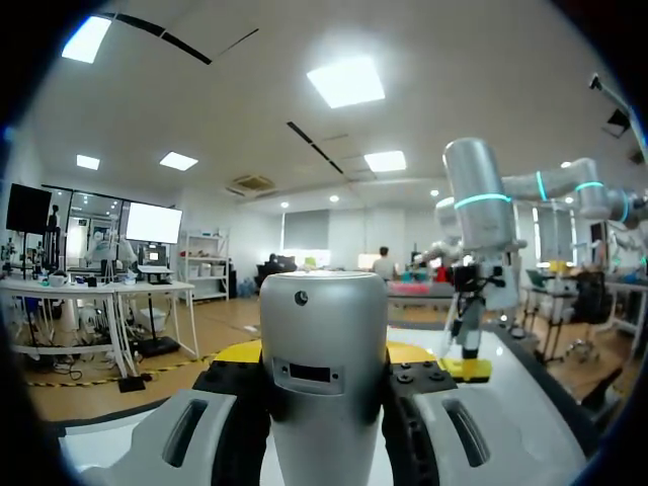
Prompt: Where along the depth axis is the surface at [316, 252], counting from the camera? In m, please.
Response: 5.643m

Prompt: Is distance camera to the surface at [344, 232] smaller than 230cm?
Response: no

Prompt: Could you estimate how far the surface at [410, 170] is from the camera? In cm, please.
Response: 348.4cm

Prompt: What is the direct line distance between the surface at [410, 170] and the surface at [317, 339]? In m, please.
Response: 4.000m

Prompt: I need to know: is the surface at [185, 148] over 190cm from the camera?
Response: yes

